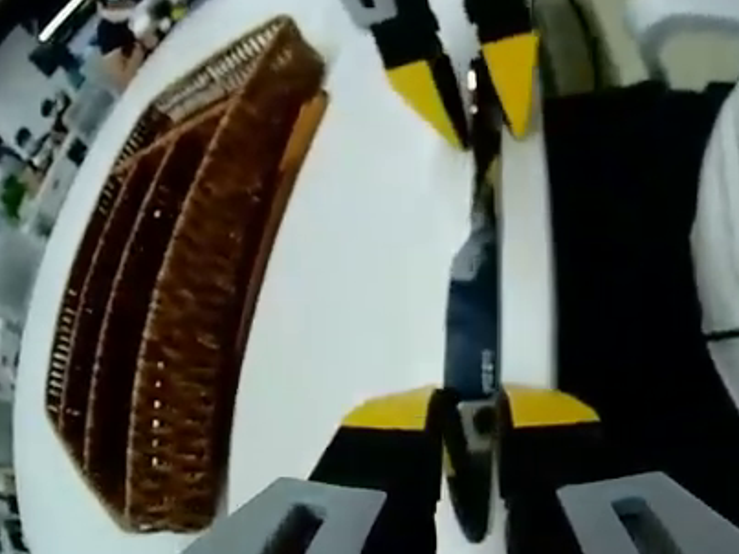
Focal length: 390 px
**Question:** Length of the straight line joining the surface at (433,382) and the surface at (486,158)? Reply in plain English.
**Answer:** Approximately 10 centimetres.

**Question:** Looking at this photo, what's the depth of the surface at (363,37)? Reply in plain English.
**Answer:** The depth is 26 centimetres.

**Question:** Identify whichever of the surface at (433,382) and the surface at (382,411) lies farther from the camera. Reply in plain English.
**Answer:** The surface at (433,382) is farther.

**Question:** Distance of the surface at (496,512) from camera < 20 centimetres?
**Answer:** Yep.

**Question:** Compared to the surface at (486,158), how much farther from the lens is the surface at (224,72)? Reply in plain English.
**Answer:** Depth difference is 15 centimetres.

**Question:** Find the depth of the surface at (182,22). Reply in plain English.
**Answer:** The camera is 94 centimetres from the surface at (182,22).

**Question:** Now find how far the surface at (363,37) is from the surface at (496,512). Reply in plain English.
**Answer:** It's about 31 centimetres.

